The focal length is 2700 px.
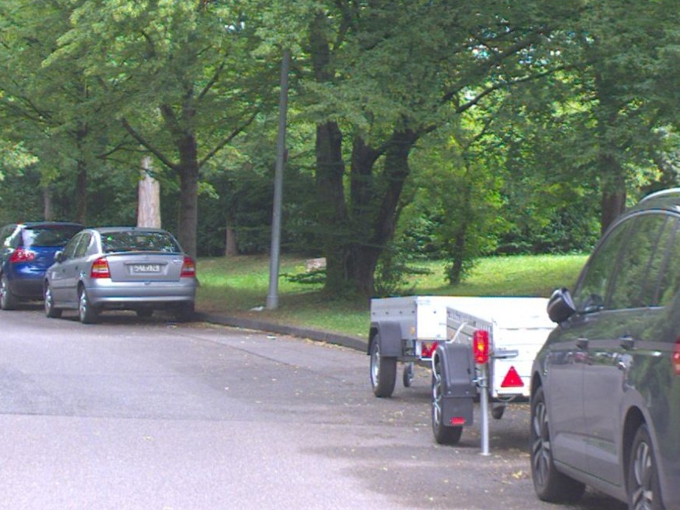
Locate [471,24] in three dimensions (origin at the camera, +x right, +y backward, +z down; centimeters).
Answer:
(181, -3711, -315)

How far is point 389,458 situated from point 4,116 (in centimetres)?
3978

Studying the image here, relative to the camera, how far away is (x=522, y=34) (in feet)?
128

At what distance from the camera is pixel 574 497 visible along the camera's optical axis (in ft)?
46.7

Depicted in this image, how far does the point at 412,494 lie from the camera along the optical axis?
582 inches

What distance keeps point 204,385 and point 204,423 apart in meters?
4.37

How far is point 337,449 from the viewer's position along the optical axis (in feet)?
58.1

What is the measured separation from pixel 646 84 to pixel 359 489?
855 inches

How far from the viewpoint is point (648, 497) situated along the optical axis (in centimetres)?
1196

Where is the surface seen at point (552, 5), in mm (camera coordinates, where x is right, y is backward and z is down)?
(2907, -36757, -3379)

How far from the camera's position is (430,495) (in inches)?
582

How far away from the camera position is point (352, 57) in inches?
1614

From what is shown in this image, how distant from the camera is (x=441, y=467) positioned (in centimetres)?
1645

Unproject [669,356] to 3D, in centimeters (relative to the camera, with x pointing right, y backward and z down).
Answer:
(138, -1132, 43)

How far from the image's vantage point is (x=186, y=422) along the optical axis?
19728 mm
